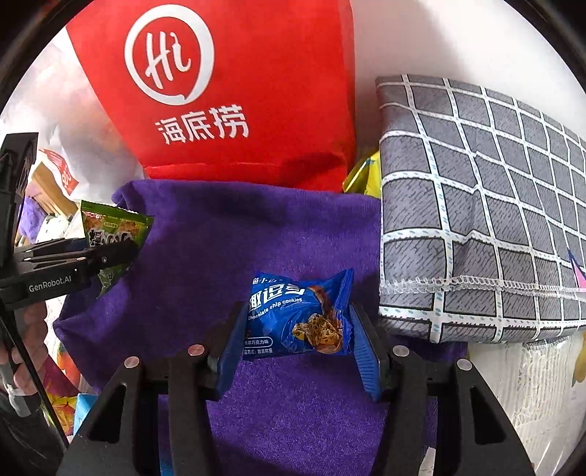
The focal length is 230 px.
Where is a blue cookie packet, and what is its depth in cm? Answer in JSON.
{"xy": [292, 316], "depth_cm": 10.5}
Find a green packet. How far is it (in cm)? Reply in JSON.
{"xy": [106, 223], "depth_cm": 13.6}
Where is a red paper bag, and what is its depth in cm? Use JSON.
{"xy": [218, 90], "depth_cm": 11.1}
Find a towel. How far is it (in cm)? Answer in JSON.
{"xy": [292, 415], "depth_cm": 11.2}
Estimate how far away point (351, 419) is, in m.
0.105
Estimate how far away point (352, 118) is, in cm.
14.0
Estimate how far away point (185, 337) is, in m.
0.146
